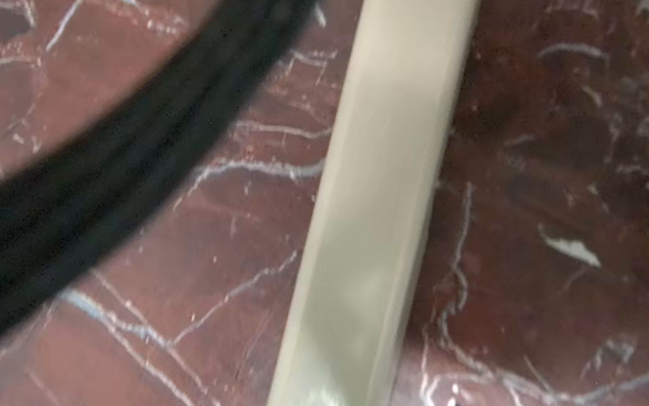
The depth at the surface at <151, 228> is 18 centimetres.
The segment joining the surface at <54, 337> and the surface at <454, 172> has a length of 15 centimetres.
From the camera's viewpoint, the farther of the surface at <454, 172> and the surface at <141, 52> is the surface at <141, 52>.
Measured from the camera, the surface at <586, 196> is 15 centimetres away.
The camera is separated from the surface at <251, 153> by 17 centimetres.
The segment joining the surface at <586, 196> and the surface at <151, 228> has a length of 14 centimetres.
The depth at the surface at <54, 337> is 19 centimetres.
In this image, the depth of the surface at <297, 222> is roughly 17 centimetres.
